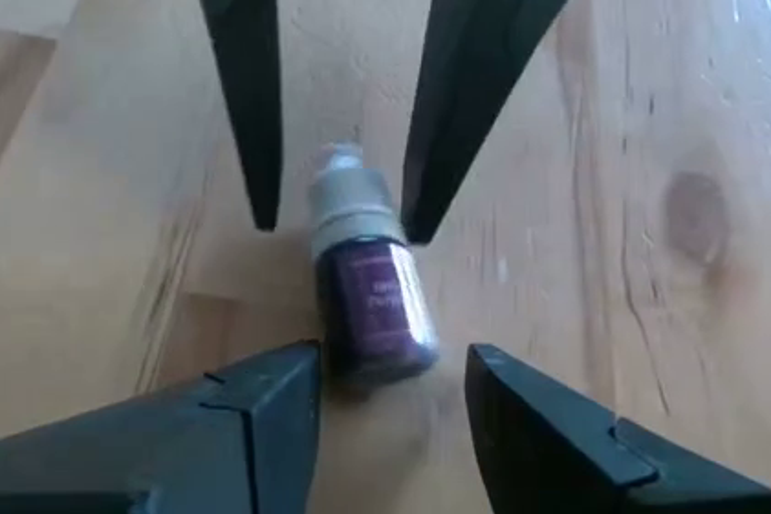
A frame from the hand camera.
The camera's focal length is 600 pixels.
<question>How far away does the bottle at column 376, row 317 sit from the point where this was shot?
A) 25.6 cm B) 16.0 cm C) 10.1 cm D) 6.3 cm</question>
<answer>C</answer>
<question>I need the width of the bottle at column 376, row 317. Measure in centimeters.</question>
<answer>1.7 cm.</answer>
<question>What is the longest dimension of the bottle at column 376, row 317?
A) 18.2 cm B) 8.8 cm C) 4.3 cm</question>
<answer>C</answer>
